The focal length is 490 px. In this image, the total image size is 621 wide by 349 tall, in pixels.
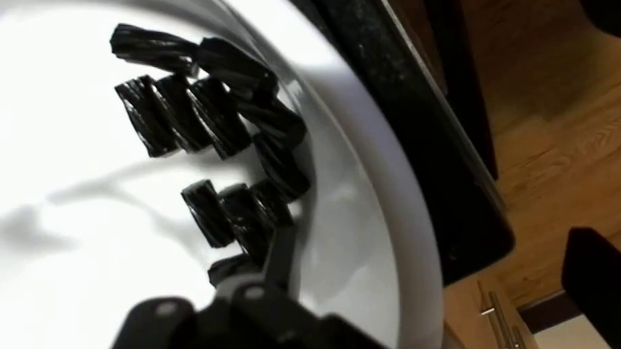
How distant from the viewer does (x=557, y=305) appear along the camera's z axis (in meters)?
1.41

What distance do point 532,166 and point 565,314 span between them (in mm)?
486

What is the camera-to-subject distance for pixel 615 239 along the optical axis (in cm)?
133.3

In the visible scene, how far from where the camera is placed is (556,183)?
1262 millimetres

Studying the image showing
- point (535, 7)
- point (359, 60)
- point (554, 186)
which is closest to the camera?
point (359, 60)

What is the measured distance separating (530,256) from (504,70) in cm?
55.3

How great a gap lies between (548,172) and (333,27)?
1.16 m

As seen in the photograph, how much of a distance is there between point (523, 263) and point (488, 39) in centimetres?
65.5

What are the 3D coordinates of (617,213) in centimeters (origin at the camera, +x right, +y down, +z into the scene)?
(83.5, 10.5, 129.3)

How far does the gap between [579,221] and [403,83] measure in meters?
1.26

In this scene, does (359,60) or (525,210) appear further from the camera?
(525,210)

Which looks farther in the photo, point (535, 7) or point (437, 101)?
point (535, 7)

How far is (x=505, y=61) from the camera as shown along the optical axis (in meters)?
1.14

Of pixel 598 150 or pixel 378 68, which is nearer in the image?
pixel 378 68

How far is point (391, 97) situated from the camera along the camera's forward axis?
0.903 feet

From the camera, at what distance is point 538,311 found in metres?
1.43

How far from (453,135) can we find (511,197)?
1096 millimetres

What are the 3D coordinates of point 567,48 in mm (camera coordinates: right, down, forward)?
(599, -294, 1128)

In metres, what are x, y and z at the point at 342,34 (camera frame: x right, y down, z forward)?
(0.017, -0.074, 0.264)

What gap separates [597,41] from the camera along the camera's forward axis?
3.674 ft

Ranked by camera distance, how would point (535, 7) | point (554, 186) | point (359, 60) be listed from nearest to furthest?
point (359, 60) → point (535, 7) → point (554, 186)

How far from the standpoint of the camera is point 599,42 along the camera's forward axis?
3.678ft

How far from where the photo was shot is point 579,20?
3.620 feet
